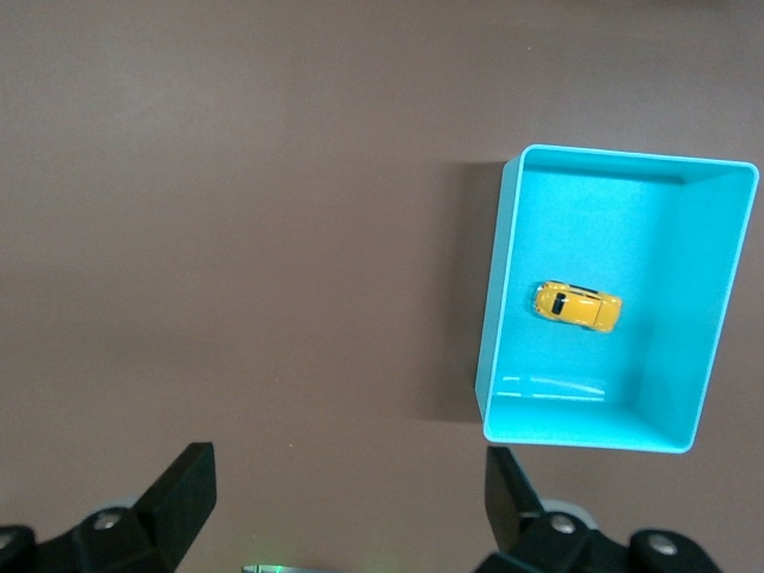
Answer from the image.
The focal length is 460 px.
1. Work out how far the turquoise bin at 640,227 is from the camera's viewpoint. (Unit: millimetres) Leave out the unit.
567
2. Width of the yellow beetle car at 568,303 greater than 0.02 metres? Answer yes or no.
yes
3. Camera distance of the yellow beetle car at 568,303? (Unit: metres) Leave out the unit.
0.548
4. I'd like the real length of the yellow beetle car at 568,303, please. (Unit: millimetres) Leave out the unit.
101
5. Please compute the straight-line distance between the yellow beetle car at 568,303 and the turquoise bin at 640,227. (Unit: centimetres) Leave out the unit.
13.6
